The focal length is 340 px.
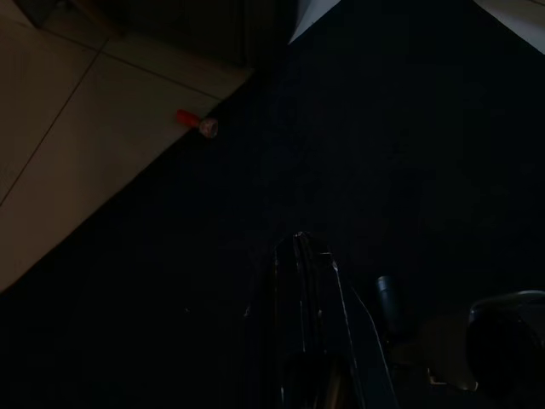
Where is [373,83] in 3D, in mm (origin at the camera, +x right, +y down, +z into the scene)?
(240, -279, 794)

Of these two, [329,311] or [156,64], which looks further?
[156,64]

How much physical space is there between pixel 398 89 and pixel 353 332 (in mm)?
835

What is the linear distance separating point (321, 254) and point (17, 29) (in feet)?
3.281

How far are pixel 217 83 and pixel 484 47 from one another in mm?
670

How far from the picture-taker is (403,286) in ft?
2.080

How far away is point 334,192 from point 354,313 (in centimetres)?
62.7

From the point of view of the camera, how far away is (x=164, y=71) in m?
0.774

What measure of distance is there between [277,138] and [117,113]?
355 mm

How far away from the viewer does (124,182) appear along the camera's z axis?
27.33 inches

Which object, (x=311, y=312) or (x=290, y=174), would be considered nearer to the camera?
(x=311, y=312)

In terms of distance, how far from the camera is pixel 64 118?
0.738 meters

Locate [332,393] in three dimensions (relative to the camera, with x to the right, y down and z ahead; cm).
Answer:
(1.1, 3.4, 6.0)

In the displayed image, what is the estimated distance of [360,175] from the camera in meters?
0.708

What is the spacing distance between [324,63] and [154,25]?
15.38 inches

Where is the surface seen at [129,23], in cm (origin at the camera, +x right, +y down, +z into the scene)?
(-32.5, -40.9, 77.0)

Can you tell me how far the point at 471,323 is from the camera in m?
0.324

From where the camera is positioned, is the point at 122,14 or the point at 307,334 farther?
the point at 122,14

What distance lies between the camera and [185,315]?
1.965ft

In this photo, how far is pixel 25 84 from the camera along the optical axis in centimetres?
74.8

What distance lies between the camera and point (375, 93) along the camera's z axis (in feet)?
2.586
